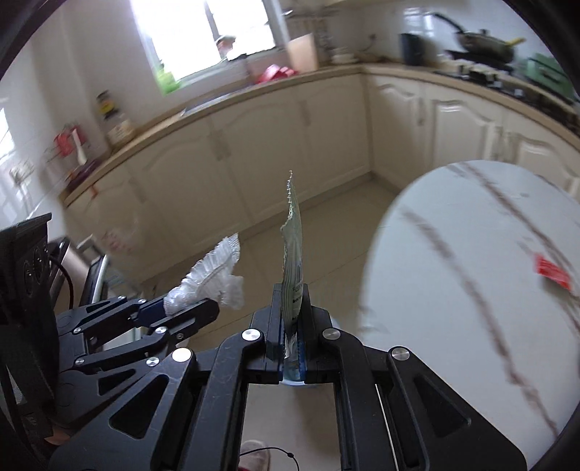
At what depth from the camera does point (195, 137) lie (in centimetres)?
86.2

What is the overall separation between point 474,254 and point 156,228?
122.1cm

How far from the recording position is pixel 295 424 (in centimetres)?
60.4

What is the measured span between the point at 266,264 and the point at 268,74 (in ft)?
3.569

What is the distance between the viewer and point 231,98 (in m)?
0.823

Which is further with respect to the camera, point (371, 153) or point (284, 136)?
point (371, 153)

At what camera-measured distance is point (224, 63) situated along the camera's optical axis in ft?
3.731

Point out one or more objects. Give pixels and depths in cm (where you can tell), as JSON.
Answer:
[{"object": "round marble bench", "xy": [471, 290], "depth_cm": 15.2}, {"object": "small red wrapper", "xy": [553, 270]}]

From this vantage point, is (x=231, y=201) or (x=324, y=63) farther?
(x=324, y=63)

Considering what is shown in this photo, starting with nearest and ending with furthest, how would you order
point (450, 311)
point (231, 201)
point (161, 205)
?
point (450, 311)
point (161, 205)
point (231, 201)

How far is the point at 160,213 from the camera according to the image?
0.988m

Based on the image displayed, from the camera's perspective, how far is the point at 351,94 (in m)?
1.035

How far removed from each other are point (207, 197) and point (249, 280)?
0.471 m

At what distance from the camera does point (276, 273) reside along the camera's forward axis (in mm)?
1122

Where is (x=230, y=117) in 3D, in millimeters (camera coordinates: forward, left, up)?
(878, 253, 517)

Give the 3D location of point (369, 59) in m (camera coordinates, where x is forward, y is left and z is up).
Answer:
(1.234, -0.626, 1.327)

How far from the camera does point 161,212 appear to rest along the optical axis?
0.989 meters

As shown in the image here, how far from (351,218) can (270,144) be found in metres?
0.630
